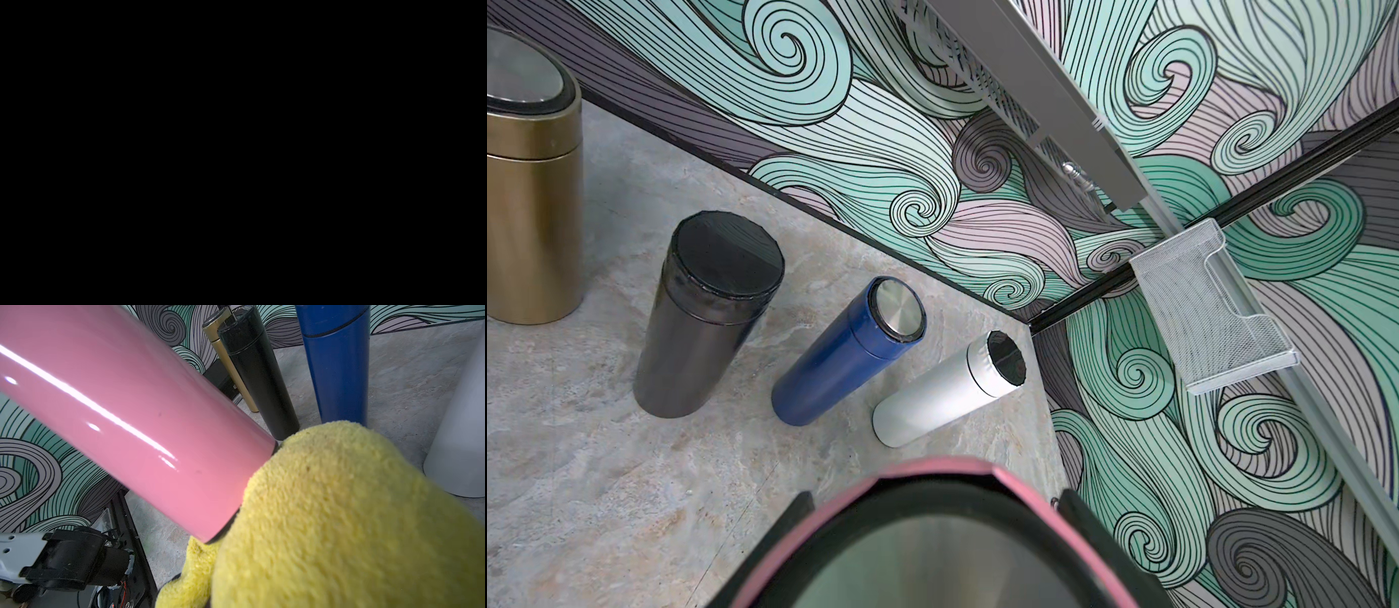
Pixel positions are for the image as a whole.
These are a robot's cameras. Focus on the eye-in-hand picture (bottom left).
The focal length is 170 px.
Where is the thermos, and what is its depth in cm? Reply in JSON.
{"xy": [147, 430], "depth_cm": 6.1}
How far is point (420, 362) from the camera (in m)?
0.324
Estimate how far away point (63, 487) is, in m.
0.519
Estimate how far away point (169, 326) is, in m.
0.584
